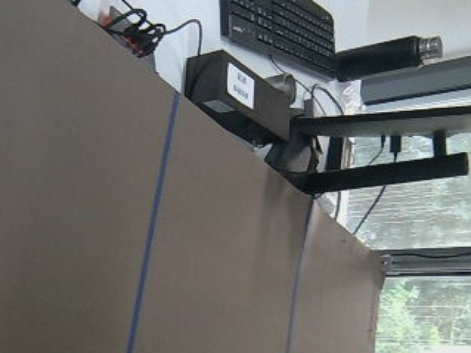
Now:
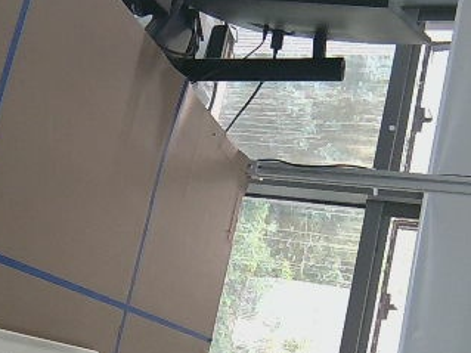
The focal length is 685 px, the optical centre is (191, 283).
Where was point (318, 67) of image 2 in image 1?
[441, 164]
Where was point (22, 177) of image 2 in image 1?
[171, 324]
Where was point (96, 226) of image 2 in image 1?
out of view
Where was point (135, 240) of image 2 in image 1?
out of view
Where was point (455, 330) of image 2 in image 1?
out of view
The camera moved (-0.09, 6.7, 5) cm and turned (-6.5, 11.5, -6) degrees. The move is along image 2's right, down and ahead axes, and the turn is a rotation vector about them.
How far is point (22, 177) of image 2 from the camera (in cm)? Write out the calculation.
Match in image 1: (171, 324)
Lens distortion: small
Corrected for the turn = (171, 324) rotated by (6.5, -11.5, 6) degrees = (31, 236)
Shift in y = 236 - 177 = 59 px
Pixels from centre = 236 - 283 = -47 px
Depth = (focal length × move down - pixels from centre × move ahead) / shift = (685 × 6.7 - (-47) × 5) / 59 = (4589.5 - (-235)) / 59 = 4824.5 / 59 = 81.8 cm
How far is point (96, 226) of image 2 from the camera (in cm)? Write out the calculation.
Match in image 1: out of view, so can't triangulate
Depth ≈ 97.7 cm
